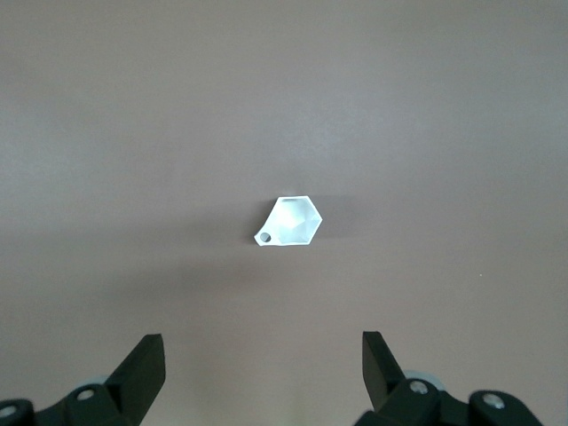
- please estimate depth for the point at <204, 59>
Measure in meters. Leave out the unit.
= 0.583
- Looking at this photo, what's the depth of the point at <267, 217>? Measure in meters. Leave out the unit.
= 0.625
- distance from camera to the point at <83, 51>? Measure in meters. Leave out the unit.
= 0.577
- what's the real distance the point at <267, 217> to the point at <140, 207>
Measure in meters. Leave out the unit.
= 0.230
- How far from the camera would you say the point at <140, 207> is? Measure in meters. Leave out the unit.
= 0.618
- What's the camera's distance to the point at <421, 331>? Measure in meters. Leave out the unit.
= 0.661
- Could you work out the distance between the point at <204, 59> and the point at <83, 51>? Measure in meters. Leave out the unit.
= 0.205
